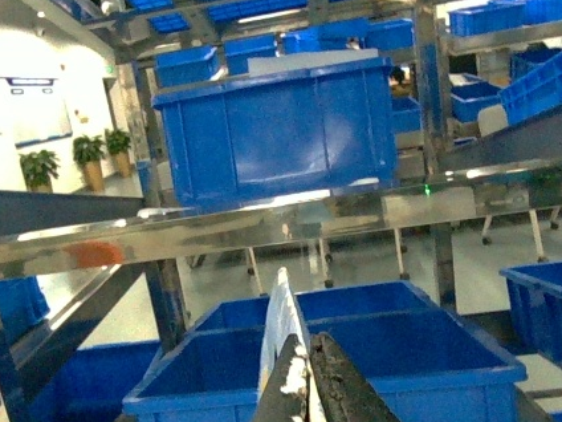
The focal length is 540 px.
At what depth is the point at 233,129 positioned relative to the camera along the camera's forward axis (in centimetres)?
78.7

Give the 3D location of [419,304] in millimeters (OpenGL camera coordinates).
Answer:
(277, -188, -1075)

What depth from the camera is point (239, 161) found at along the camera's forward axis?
0.79 metres

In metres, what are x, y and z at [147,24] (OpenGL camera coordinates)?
(-0.253, 0.354, -1.019)

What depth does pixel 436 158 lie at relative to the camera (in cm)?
115.7

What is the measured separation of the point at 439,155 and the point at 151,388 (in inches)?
30.05

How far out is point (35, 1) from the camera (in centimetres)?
81.9

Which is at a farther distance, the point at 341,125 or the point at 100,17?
the point at 100,17

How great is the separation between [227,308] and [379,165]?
64.1cm

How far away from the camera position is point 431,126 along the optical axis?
1.16 metres

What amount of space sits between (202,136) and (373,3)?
52.2 cm

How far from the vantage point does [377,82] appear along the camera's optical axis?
76.3 cm

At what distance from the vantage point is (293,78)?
76.4 cm

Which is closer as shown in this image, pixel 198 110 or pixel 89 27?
pixel 198 110

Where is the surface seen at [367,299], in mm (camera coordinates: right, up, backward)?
(199, -202, -1224)

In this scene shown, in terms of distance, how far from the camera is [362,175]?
0.78m

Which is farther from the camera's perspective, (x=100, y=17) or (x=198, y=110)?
(x=100, y=17)

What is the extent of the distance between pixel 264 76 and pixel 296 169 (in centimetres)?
13.9

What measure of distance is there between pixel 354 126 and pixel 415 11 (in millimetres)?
483

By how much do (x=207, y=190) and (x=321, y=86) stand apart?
224 mm

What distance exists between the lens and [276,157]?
0.79 meters
